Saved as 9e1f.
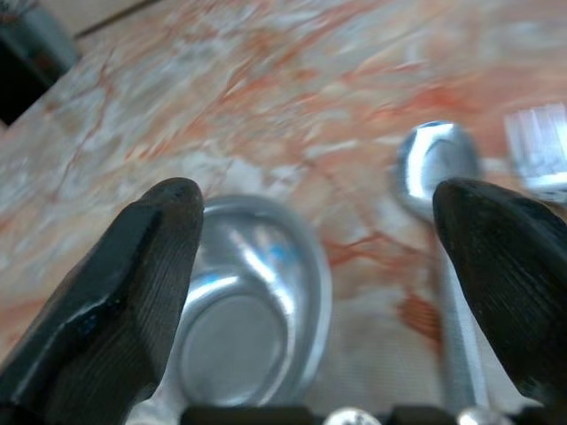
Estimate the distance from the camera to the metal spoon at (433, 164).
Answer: 7 inches
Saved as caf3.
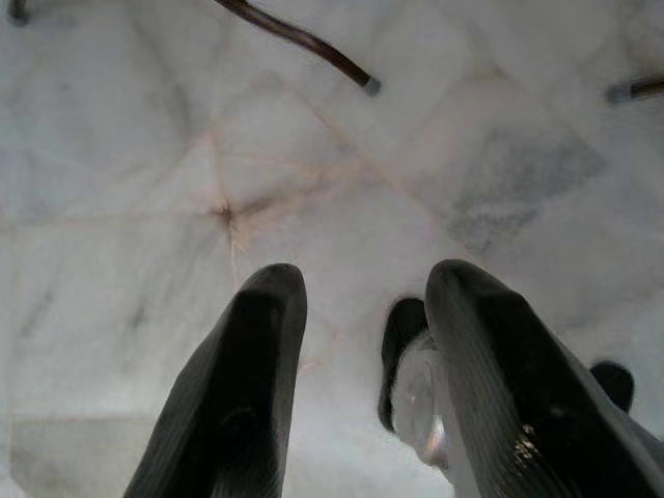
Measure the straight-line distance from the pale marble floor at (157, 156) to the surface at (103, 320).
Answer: 12 inches
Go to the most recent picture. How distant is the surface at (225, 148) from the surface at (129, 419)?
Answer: 19 inches
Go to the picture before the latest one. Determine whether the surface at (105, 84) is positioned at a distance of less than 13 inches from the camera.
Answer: no
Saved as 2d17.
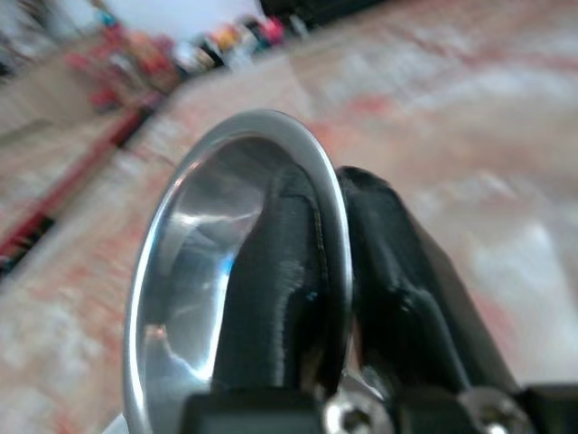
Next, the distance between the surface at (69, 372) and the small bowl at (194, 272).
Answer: 9 inches
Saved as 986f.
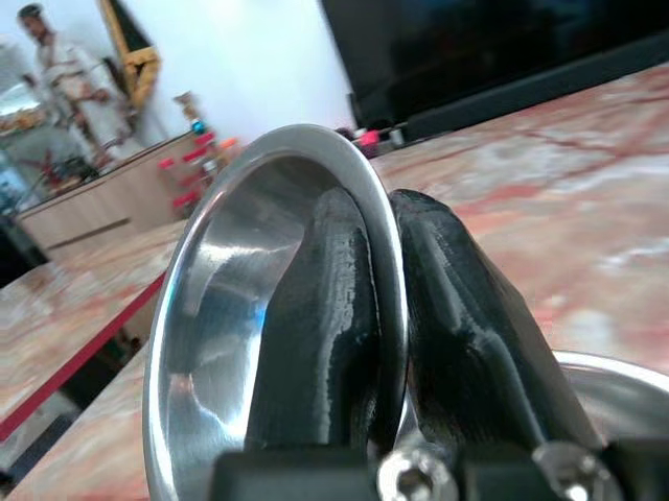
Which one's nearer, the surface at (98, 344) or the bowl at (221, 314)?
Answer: the bowl at (221, 314)
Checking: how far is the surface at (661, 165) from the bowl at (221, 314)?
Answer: 18 inches
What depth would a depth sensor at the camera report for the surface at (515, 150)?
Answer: 23 inches
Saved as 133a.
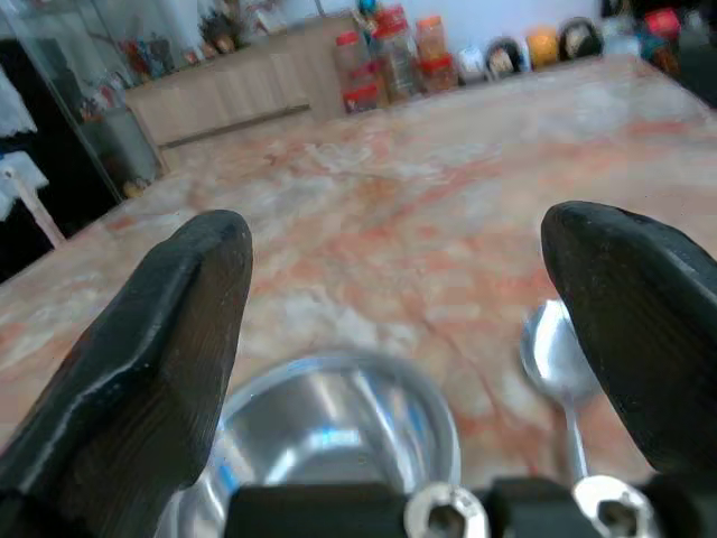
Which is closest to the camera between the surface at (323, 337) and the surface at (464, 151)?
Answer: the surface at (323, 337)
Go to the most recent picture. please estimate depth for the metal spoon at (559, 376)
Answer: 9 inches
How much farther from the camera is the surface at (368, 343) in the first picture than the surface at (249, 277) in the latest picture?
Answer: 2 inches
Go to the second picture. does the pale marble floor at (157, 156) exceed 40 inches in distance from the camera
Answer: no
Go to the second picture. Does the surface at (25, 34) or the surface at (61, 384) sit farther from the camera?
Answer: the surface at (25, 34)
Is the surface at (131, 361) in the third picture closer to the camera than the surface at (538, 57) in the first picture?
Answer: yes
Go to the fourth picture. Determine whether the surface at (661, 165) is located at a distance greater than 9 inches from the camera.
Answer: yes
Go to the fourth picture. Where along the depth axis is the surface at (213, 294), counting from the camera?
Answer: 6 inches
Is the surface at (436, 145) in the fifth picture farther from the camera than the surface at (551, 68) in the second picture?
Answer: no
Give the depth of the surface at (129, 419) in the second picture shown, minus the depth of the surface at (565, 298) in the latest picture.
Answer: 23 inches
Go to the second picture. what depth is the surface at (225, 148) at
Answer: 28 inches
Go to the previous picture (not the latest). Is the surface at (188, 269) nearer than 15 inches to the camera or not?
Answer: yes
